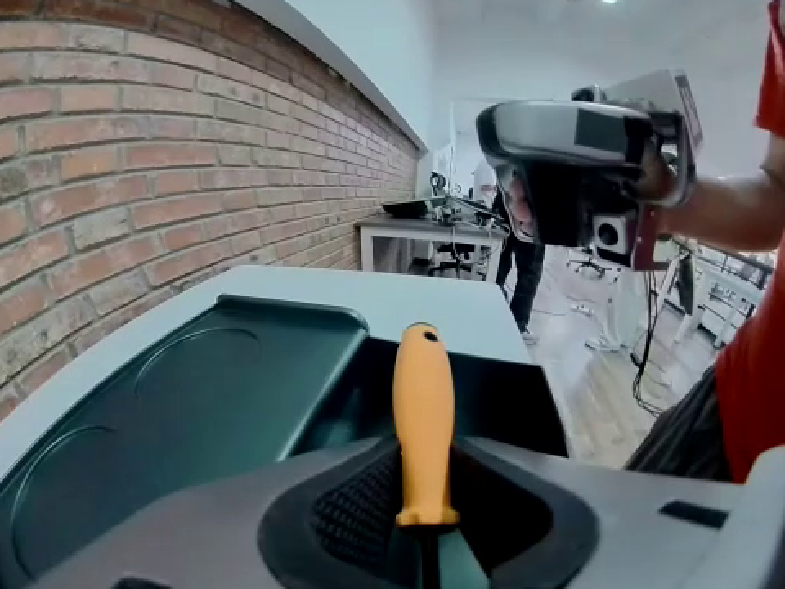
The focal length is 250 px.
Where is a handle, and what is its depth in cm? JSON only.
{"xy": [424, 390], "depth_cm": 11.1}
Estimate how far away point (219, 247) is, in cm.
51.8
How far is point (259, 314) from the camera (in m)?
0.169
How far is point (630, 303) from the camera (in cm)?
142.3
